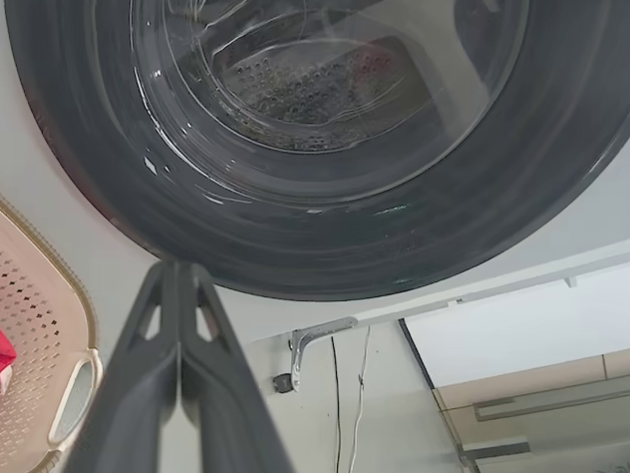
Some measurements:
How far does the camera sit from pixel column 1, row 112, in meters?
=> 0.38 meters
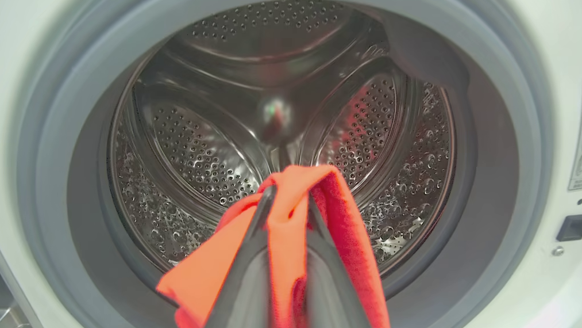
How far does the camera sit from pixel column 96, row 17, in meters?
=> 0.10 meters
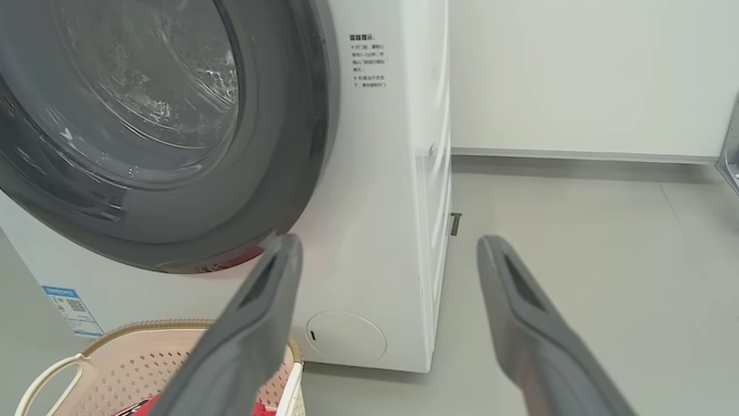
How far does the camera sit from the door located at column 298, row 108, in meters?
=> 0.37 meters
